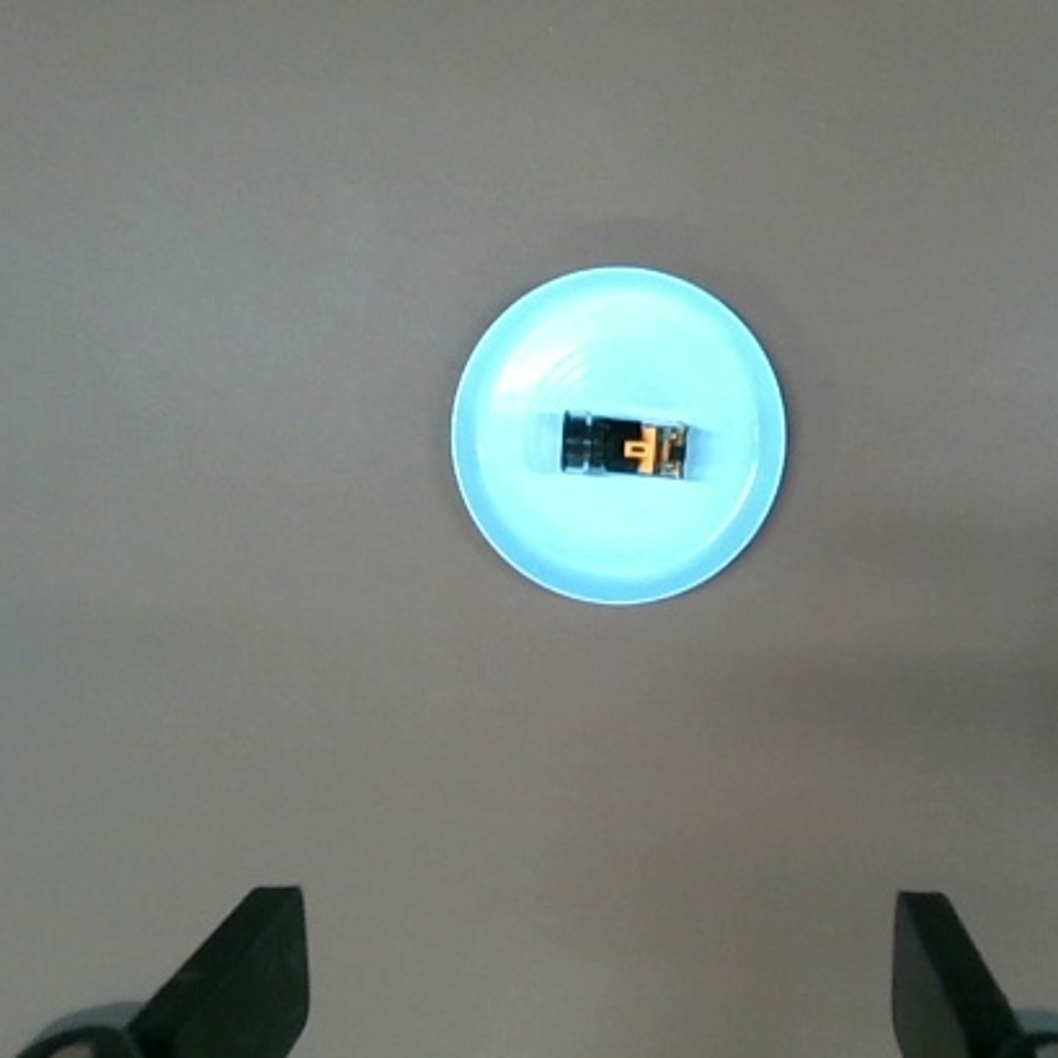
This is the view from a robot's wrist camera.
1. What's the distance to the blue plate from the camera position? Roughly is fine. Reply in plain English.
Relative to the camera, the blue plate sits at a depth of 0.57 m.
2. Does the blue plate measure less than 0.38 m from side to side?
Yep.
